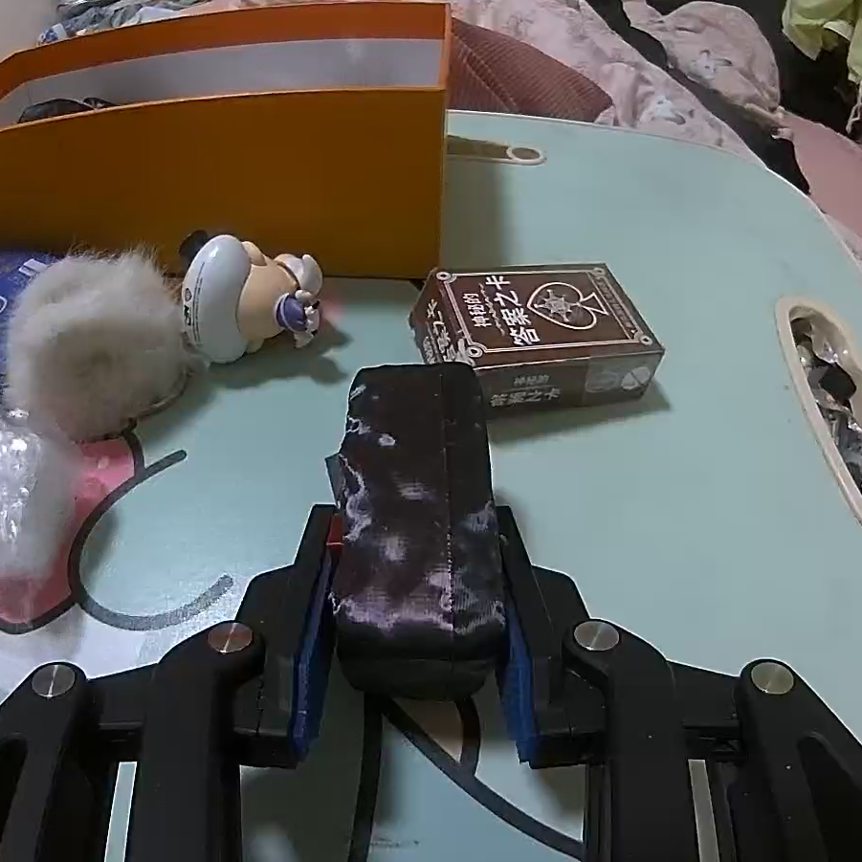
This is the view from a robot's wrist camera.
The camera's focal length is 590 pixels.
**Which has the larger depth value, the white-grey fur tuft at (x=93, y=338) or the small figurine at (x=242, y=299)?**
The small figurine.

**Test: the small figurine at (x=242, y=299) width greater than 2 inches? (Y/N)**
N.

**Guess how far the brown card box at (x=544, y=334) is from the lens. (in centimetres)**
14.2 centimetres.

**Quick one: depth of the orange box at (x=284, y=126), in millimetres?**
148 millimetres.

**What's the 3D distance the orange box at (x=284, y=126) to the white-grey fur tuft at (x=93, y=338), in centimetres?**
7.5 centimetres.

